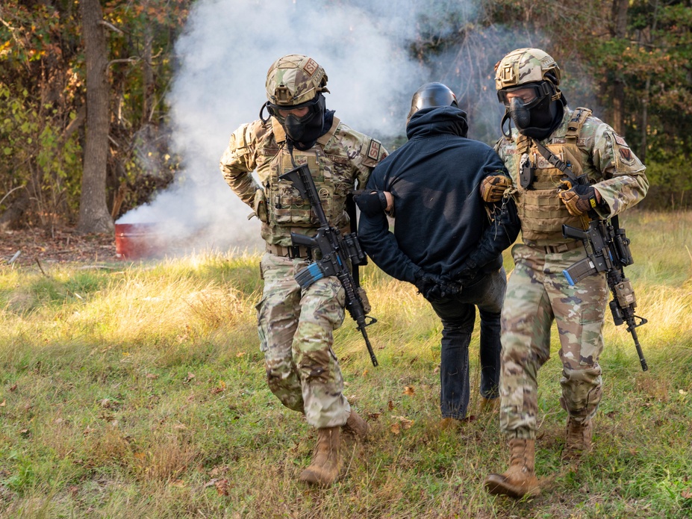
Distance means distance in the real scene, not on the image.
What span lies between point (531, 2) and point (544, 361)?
990 centimetres

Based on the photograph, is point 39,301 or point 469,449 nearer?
point 469,449

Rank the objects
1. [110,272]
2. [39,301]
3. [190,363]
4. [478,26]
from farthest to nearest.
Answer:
[478,26], [110,272], [39,301], [190,363]

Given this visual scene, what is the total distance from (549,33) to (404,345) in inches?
354

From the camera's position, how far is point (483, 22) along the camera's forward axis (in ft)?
39.5

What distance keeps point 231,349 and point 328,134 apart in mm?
2571

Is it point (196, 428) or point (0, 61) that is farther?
point (0, 61)

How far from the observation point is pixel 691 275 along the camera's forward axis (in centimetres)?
718

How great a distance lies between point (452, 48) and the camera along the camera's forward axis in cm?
1207

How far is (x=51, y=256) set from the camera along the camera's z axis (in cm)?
1204

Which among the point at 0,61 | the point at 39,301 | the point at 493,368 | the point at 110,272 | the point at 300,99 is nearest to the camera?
the point at 300,99

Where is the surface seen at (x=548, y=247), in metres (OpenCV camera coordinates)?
(1.01, -0.06, 3.67)

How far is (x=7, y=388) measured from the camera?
17.1 feet

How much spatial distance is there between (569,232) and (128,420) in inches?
118

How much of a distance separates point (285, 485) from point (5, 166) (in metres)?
13.7

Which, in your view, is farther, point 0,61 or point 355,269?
point 0,61

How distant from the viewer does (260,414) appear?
4.78 metres

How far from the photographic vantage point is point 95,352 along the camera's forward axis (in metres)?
5.94

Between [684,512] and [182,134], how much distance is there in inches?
561

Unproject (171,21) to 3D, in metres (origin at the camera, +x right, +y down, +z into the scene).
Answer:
(-3.11, -4.24, 13.05)

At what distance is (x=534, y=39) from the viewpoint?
12593 mm

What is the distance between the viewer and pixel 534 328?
3599 millimetres

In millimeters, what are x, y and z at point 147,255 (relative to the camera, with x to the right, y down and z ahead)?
(-2952, -66, 10888)
